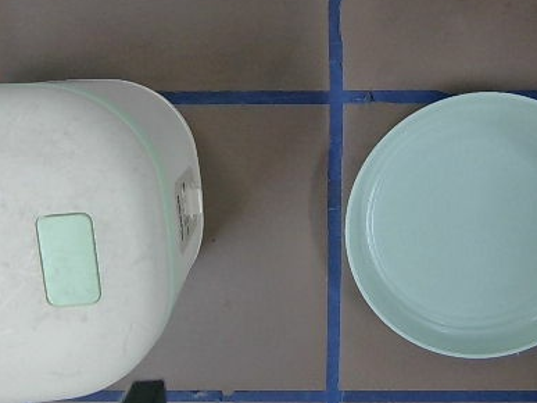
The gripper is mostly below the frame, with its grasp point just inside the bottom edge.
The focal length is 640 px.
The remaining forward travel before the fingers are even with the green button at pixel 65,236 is 15 cm.
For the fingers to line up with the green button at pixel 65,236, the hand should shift 13 cm to the left.
